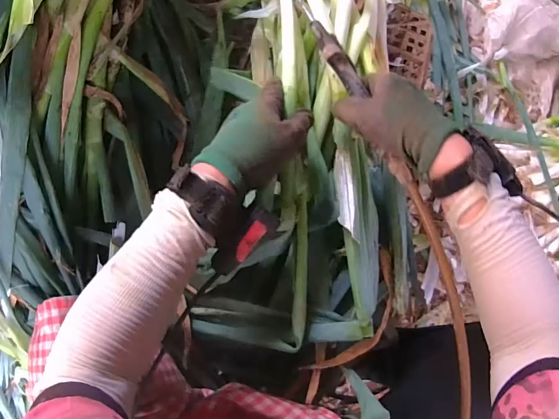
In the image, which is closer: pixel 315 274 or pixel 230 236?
pixel 230 236

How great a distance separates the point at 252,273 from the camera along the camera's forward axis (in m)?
0.506

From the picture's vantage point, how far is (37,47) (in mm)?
354

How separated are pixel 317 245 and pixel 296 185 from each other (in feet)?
0.341

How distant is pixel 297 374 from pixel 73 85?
471mm

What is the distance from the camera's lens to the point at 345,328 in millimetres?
404

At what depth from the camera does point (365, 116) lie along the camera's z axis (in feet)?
1.146

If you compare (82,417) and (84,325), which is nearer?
(82,417)

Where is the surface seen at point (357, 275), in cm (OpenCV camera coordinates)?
(8.0, 6.6, 39.6)

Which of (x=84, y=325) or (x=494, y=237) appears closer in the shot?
(x=84, y=325)

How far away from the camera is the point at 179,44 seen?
530 millimetres

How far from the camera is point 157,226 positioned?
29.4 cm

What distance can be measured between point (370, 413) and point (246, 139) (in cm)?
30.5

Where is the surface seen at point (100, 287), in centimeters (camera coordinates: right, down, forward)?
(-13.3, 6.0, 27.3)

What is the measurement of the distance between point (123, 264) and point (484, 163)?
0.304 m

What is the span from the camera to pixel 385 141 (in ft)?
1.136

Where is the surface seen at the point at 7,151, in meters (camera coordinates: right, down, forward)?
(-0.279, -0.058, 0.336)

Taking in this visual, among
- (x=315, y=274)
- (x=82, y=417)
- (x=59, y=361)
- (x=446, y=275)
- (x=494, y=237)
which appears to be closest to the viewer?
(x=82, y=417)

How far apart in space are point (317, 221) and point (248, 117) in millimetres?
155

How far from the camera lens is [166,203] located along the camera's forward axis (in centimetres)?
29.9

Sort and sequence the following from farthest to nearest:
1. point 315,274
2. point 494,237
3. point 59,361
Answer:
point 315,274
point 494,237
point 59,361

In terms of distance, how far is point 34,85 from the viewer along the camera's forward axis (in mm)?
364

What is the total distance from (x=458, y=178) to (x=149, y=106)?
0.402 meters
